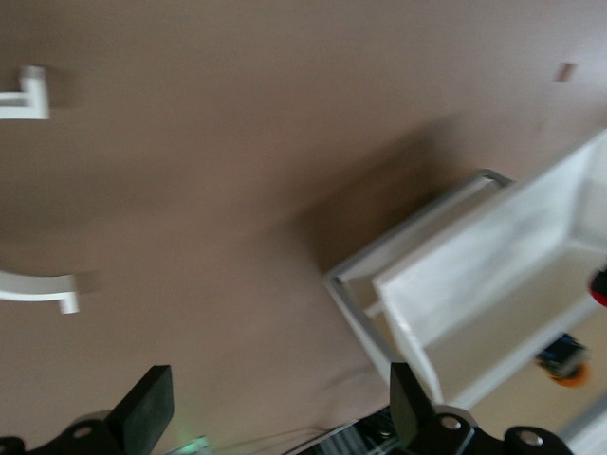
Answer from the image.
[request] From the camera's point of view, is the spot at pixel (193, 378) more than 200 millimetres away? Yes or no?
[reply] Yes.
[request] Okay, how far behind the spot at pixel (48, 358) does the spot at pixel (104, 406) sit (mm)?
[reply] 71
[request] By how much does the camera's distance to the spot at pixel (563, 177) exceed its distance to the spot at pixel (140, 64) (mm)?
[reply] 90
[request] In this picture, how far from the camera is the spot at pixel (403, 345) (mm)?
[reply] 334
[request] Distance from camera to the spot at pixel (524, 216): does it exceed 200 millimetres? Yes or no?
[reply] Yes.
[request] In the actual world, the spot at pixel (48, 358) is how far from the spot at pixel (140, 64) (mm)?
[reply] 298
